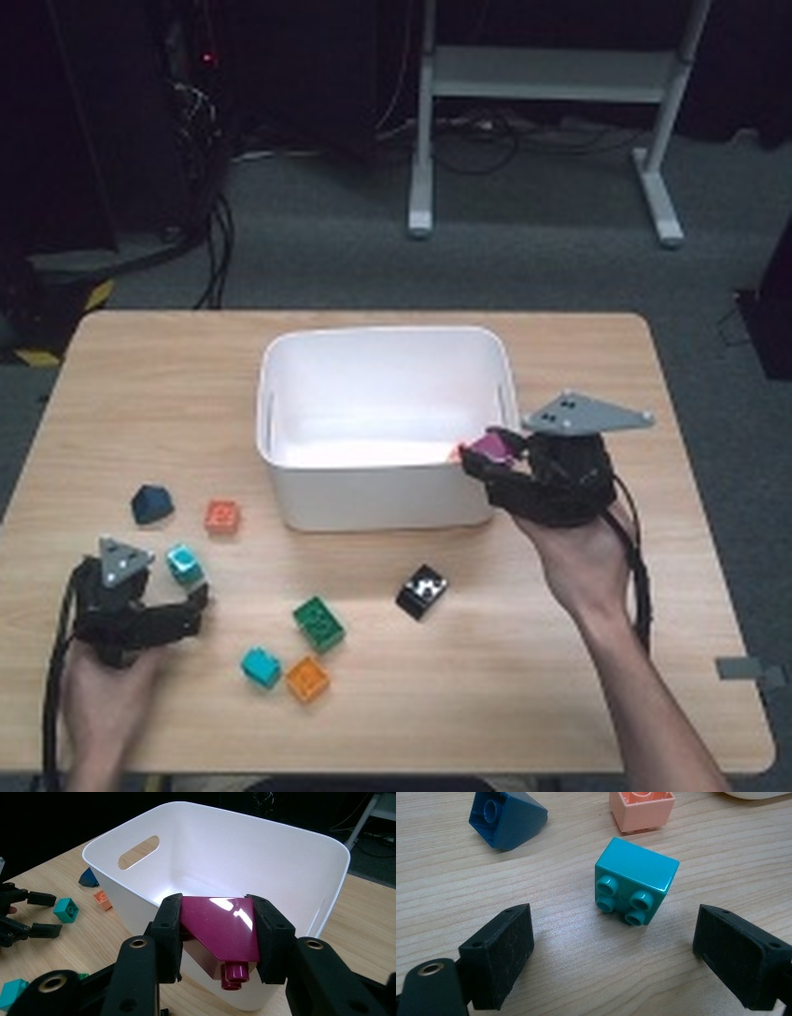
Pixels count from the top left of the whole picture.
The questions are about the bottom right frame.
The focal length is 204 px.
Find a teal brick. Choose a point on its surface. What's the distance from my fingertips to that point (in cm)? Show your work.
Where the fingertips would meet: at (611, 917), depth ≈ 11.4 cm
Teal brick: at (636, 880), depth ≈ 8.3 cm
Forward = object depth - fingertip depth = 8.3 - 11.4 = -3.1 cm
Right of the fingertips ≈ 0.8 cm
Down from the fingertips ≈ -1.7 cm
Straight-line distance = √(forward² + right² + down²) = √((-3.1)² + 0.8² + (-1.7)²) = 3.6 cm
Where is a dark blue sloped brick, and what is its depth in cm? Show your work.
Position in the image: (507, 819)
Edges: (469, 821), (545, 821)
Apparent size = 545 - 469 = 76 px
True size ≈ 4.7 cm
Distance = focal length × true size / apparent size = 204 × 4.7 / 76 = 12.6 cm
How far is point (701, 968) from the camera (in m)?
0.10
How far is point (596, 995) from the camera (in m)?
0.09
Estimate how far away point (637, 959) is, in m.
0.10
